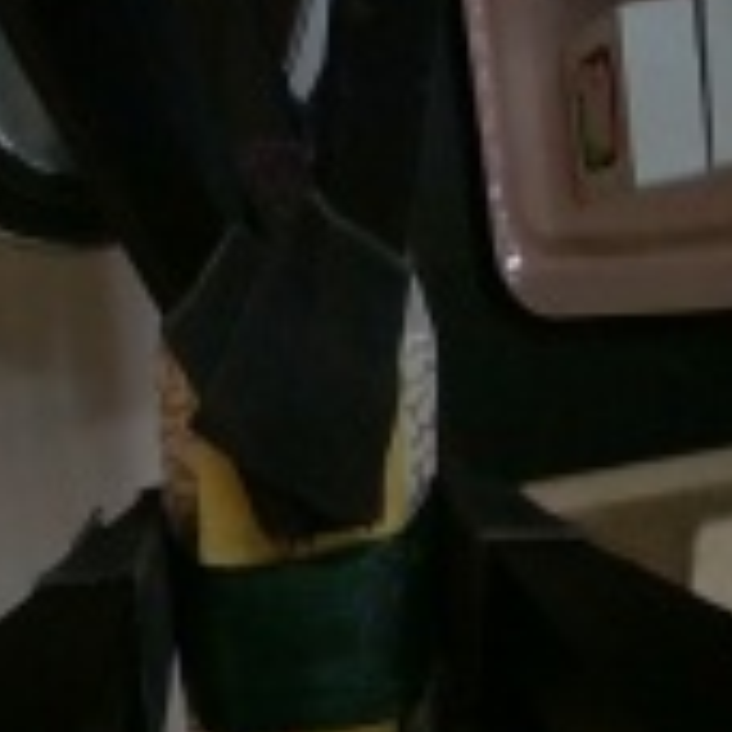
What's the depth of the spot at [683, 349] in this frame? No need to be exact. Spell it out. thirty-one centimetres
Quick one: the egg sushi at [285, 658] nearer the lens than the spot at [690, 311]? yes
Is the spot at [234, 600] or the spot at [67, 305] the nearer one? the spot at [234, 600]
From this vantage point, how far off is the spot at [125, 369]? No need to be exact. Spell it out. twenty-eight centimetres
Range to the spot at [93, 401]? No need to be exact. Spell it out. twenty-seven centimetres
